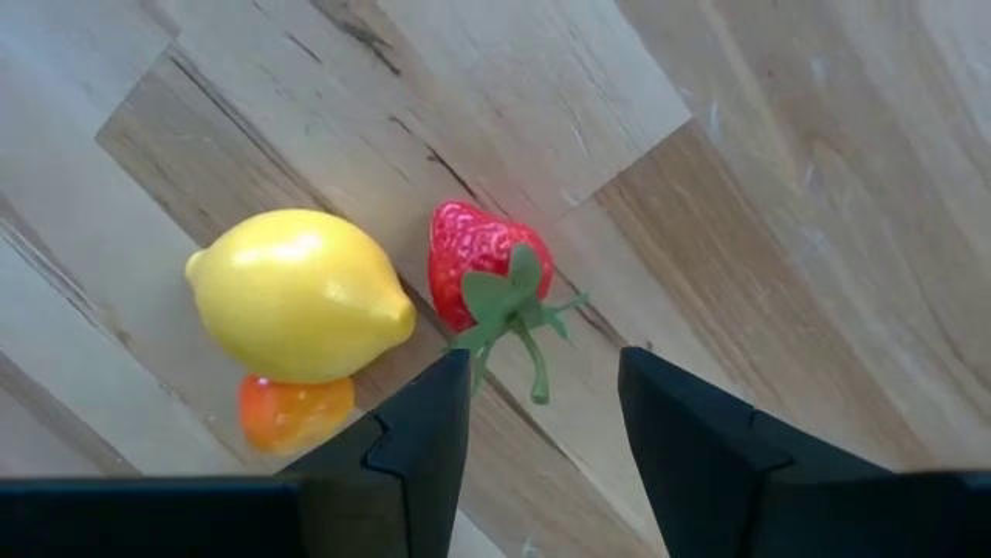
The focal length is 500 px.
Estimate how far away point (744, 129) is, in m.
0.124
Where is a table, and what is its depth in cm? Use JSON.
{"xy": [805, 172], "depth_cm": 12.6}
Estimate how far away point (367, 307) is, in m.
0.116
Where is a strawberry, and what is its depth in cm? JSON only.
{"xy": [488, 282], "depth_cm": 10.9}
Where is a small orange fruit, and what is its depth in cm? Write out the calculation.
Pixel: (296, 409)
Edge pixels: (239, 414), (349, 418)
Span in the image = sqrt((349 - 239)**2 + (418 - 414)**2) = 110 px
Physical span ~ 2.9 cm
Depth = focal length * physical span / span in the image = 500 * 2.9 / 110 = 13.2 cm
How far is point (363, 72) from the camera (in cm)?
13.0
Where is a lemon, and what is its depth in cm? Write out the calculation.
Pixel: (298, 295)
Edge pixels: (249, 218), (348, 375)
Span in the image = sqrt((348 - 249)**2 + (375 - 218)**2) = 186 px
Physical span ~ 4.5 cm
Depth = focal length * physical span / span in the image = 500 * 4.5 / 186 = 12.1 cm
